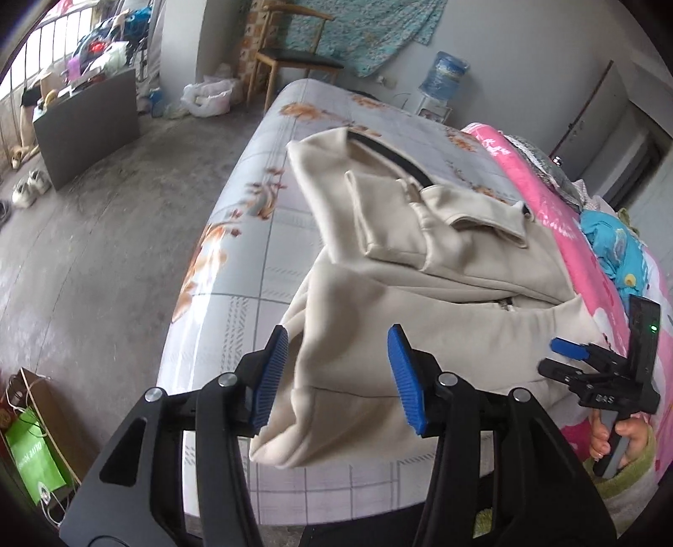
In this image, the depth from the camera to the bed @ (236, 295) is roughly 0.177 m.
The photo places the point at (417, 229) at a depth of 0.246 m.
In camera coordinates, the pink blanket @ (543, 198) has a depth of 0.520 m.
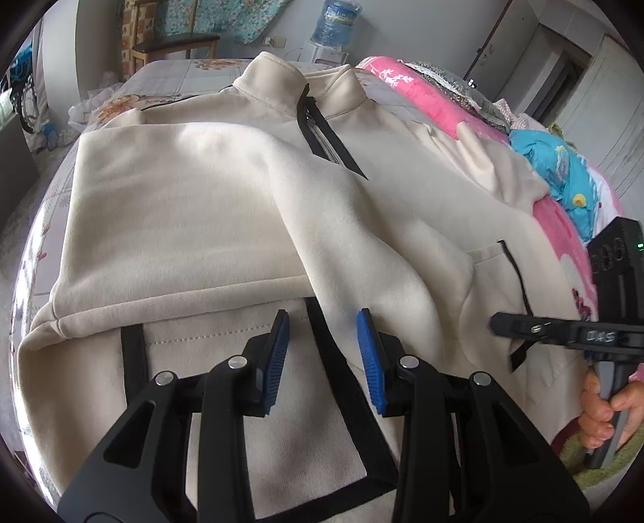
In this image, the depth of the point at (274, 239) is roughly 0.149 m.
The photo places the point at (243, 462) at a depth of 0.042 m.
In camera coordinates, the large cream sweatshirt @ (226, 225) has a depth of 0.143 m.
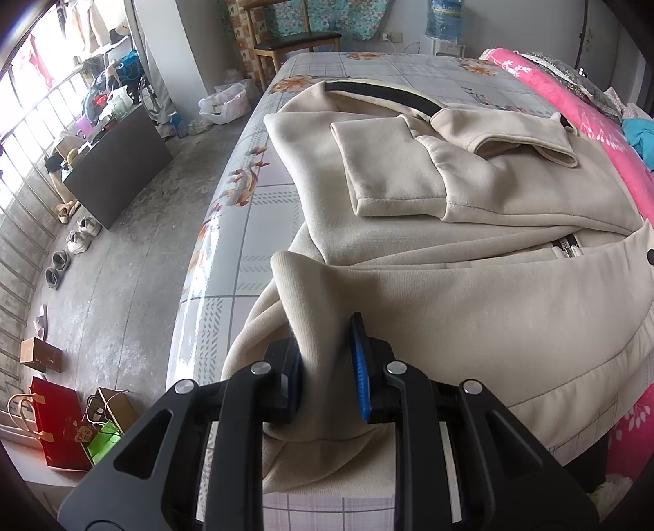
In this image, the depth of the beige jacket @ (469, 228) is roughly 0.152 m.
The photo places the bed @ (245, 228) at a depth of 0.180 m.
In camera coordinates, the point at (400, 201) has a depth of 0.153 m.
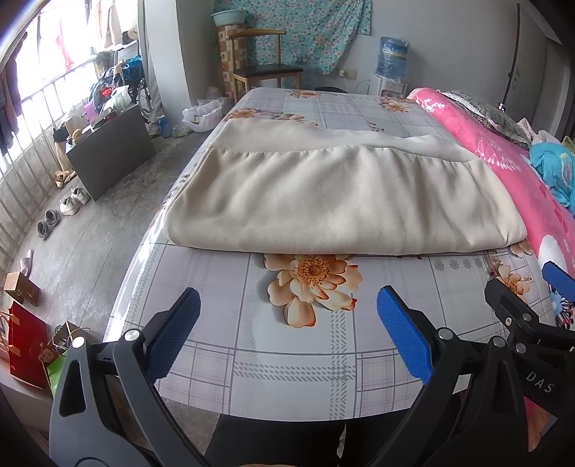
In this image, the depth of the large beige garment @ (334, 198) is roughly 0.231 m.
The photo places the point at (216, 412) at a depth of 0.123 m.
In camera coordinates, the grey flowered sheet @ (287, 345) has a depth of 0.164 m.
